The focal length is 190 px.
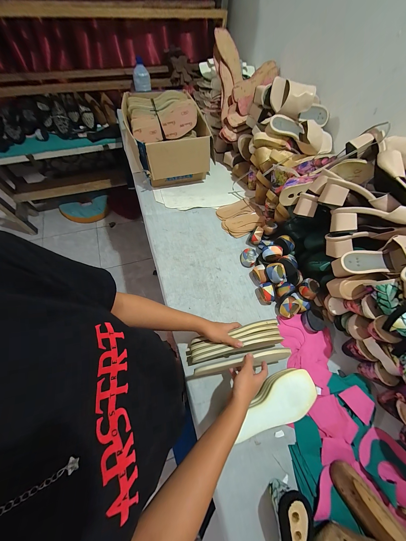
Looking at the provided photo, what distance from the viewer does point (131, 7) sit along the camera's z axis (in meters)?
0.712

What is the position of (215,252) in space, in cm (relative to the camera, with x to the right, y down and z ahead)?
(4.5, -6.4, 67.6)

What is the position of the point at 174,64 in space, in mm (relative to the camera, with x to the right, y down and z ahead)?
(-154, -1100, 1006)

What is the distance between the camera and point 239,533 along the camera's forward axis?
39.1 centimetres

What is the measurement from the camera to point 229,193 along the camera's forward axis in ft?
2.616

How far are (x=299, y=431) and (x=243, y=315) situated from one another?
305mm

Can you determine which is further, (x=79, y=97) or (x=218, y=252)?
(x=79, y=97)

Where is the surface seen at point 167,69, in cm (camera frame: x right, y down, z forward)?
(-19.3, -109.6, 102.8)

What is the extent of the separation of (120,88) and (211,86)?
0.517 m

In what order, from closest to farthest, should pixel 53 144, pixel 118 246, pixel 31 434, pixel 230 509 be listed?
pixel 31 434 → pixel 230 509 → pixel 53 144 → pixel 118 246

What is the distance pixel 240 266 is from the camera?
2.177ft

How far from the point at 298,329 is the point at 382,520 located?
0.364 metres

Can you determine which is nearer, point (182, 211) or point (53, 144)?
point (182, 211)

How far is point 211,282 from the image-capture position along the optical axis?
0.625 m

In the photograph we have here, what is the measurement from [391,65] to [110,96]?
130.1 centimetres

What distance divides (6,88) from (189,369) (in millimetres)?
1404

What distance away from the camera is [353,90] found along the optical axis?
1.792 ft

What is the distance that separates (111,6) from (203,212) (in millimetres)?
816

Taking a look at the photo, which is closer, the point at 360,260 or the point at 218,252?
the point at 360,260

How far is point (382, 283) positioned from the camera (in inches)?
15.83

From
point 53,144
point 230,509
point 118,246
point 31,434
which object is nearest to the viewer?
point 31,434

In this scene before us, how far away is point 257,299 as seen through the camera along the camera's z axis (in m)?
0.612

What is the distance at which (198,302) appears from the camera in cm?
59.1
